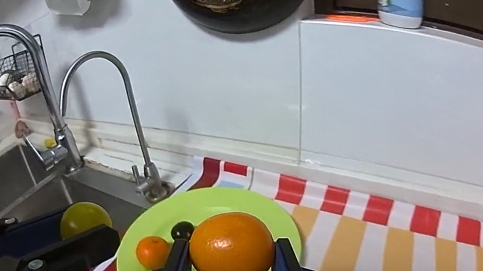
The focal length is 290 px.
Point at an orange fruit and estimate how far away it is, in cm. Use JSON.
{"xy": [230, 247], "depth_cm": 10.9}
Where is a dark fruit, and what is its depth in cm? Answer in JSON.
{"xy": [184, 226], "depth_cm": 34.5}
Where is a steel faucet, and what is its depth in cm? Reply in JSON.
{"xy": [151, 184], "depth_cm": 45.5}
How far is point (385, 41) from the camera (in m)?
0.275
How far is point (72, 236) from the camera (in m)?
0.116
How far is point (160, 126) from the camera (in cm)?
53.0
